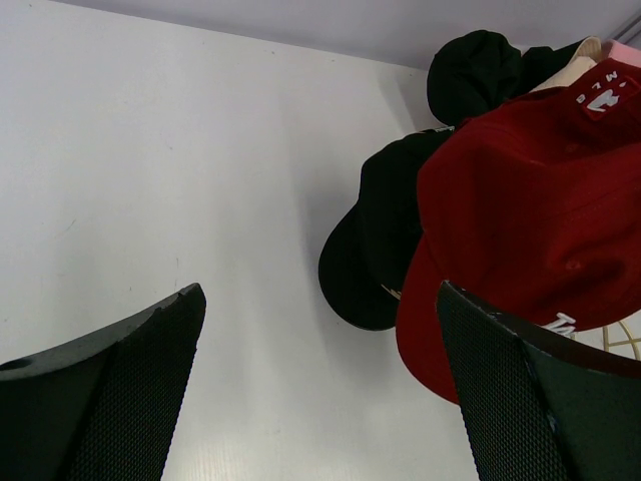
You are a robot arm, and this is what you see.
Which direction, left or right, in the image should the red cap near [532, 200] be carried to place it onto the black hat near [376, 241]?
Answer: Left.
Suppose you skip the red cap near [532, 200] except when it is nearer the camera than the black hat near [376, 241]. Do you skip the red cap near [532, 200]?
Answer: No.
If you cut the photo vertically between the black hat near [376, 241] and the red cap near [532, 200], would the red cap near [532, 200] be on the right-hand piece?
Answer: Yes.
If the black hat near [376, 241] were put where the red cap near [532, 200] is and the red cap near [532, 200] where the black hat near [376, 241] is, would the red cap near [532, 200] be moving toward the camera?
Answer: No.
